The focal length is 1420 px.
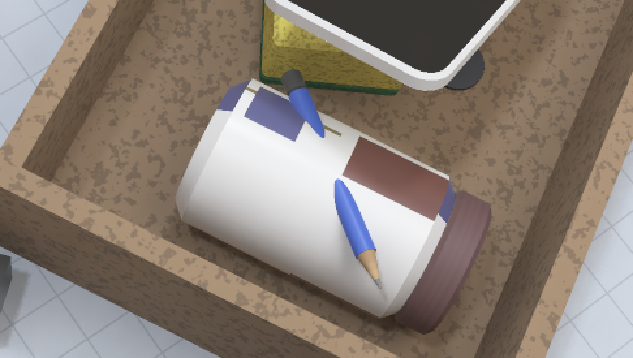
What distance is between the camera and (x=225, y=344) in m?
0.53

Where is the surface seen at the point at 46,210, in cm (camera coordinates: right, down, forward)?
(-9.2, 1.1, 47.9)

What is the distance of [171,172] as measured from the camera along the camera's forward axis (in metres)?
0.57

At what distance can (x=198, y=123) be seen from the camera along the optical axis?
0.58 m

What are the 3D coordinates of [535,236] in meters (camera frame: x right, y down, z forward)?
(0.086, 0.023, 0.564)

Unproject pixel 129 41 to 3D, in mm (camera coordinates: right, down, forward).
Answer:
(-77, -57, 580)

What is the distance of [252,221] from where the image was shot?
0.52 metres

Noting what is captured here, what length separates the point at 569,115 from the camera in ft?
2.00

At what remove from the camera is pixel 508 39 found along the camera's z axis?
2.020 feet

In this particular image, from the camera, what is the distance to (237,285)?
0.48 meters

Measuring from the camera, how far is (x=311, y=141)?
51.8cm

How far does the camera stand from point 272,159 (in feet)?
1.68
